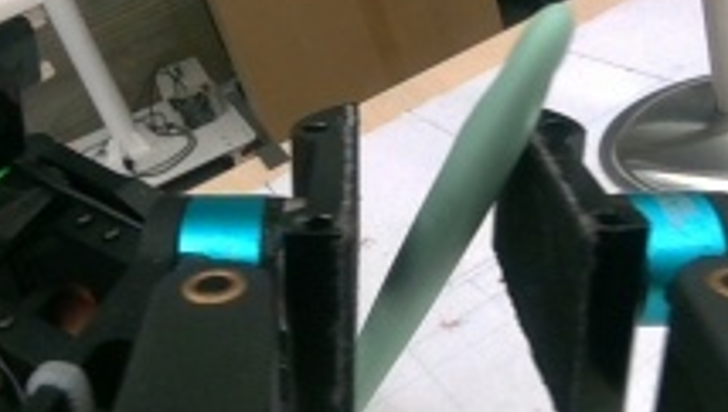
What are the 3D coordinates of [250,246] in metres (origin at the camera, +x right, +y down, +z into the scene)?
(-0.012, 0.004, 0.081)

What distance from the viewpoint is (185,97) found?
7.577 feet

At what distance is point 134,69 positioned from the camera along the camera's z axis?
253.8cm

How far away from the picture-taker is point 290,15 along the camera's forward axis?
70.48 inches

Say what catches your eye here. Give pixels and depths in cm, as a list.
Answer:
- strip [467, 175]: 9.9 cm

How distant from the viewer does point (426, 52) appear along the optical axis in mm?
2014

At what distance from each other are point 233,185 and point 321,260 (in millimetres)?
504

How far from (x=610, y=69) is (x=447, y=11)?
1.537m

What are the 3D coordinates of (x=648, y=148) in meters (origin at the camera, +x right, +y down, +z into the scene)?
(0.160, -0.033, 0.417)

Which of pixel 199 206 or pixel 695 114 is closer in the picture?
pixel 199 206

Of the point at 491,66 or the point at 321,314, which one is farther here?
the point at 491,66

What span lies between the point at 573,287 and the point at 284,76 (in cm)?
180.7

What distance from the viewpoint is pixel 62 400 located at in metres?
0.065

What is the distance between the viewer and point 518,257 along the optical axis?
0.351 feet

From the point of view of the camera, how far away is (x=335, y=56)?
1885 millimetres

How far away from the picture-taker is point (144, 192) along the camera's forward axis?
0.202 m

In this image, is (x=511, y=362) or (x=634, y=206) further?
(x=511, y=362)

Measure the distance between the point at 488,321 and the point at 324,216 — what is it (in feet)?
0.932
